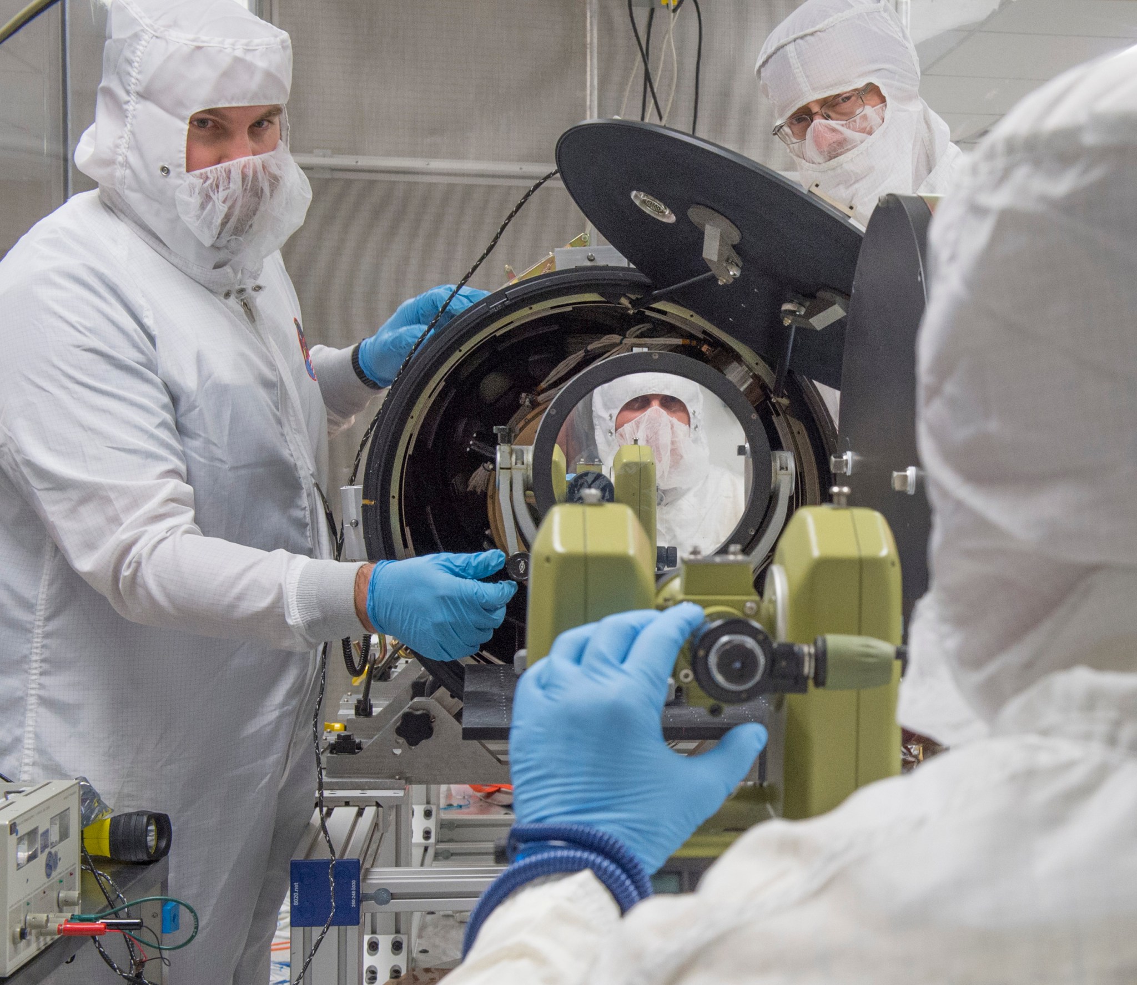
the white face mask @ (246, 205) depth: 1.81 m
true width of the white face mask @ (246, 205): 0.16 m
